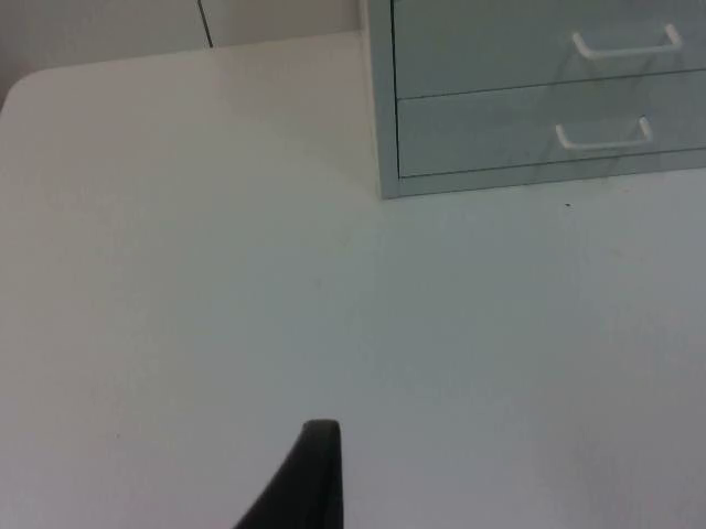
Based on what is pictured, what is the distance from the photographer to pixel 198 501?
411 millimetres

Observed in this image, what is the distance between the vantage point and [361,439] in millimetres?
430

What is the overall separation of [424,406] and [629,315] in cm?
16.2

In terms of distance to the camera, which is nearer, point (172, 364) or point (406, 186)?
point (172, 364)

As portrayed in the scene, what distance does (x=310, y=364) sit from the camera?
0.471m

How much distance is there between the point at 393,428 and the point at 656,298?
8.42 inches

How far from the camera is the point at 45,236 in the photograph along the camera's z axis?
0.576 m

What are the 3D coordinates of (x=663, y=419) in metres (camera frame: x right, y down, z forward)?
(0.190, 0.089, 0.424)

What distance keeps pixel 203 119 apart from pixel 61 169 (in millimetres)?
140

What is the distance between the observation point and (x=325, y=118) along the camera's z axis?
25.91 inches

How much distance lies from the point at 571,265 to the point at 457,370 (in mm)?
131

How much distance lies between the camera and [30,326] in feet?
1.680

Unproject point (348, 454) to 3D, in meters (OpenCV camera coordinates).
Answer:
(-0.006, 0.111, 0.423)

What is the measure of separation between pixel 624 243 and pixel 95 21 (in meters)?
0.579

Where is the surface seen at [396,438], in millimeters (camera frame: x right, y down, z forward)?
(25, 102, 429)

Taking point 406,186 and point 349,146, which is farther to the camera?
point 349,146

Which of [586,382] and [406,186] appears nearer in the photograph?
[586,382]

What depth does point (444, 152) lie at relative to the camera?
1.770 ft

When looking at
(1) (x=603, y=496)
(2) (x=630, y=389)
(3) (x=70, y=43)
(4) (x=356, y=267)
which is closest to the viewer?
(1) (x=603, y=496)

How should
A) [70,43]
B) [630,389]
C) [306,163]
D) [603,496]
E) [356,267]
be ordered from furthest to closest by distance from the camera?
[70,43] > [306,163] > [356,267] > [630,389] > [603,496]

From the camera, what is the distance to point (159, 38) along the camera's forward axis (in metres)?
0.746

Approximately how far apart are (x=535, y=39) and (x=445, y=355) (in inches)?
8.87

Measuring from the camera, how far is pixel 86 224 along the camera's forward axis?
58.3cm
